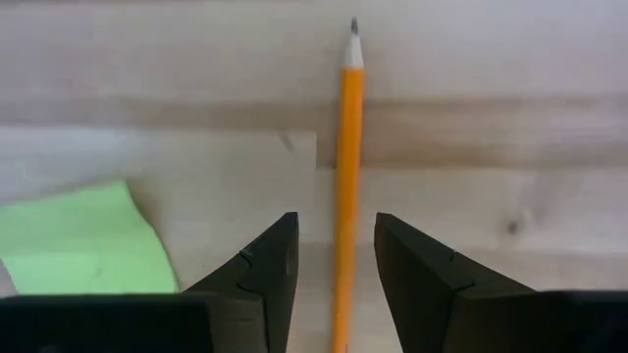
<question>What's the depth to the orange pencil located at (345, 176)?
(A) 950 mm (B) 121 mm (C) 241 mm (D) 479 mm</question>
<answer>(B)</answer>
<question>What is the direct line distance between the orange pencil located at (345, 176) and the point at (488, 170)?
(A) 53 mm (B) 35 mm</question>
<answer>(A)</answer>
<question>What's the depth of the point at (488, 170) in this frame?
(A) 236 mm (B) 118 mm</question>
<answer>(B)</answer>
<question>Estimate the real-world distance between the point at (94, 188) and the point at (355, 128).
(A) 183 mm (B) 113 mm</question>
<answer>(B)</answer>
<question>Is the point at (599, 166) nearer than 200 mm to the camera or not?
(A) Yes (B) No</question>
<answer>(A)</answer>
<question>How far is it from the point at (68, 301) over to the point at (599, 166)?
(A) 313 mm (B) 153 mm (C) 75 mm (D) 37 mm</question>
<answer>(B)</answer>
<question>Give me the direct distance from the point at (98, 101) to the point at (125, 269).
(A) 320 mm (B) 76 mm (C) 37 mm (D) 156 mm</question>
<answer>(B)</answer>
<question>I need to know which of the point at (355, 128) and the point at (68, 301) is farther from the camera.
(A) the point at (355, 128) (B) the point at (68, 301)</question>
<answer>(A)</answer>
